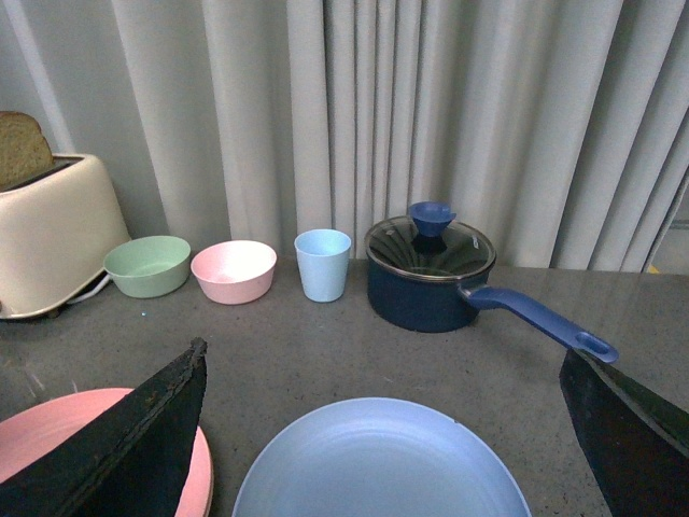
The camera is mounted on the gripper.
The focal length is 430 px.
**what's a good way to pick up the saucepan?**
grip it by its long handle and keep it level

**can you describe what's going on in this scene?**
a dark grey tabletop is set with pastel plates, bowls and a cup, along with a navy saucepan and a cream toaster holding bread. pale grey curtains hang behind it all. the black gripper fingers reach in from the left and right sides.

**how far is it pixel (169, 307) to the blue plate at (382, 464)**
Somewhere around 0.358 metres.

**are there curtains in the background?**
yes, light grey ones

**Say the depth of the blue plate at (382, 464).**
0.376 metres from the camera.

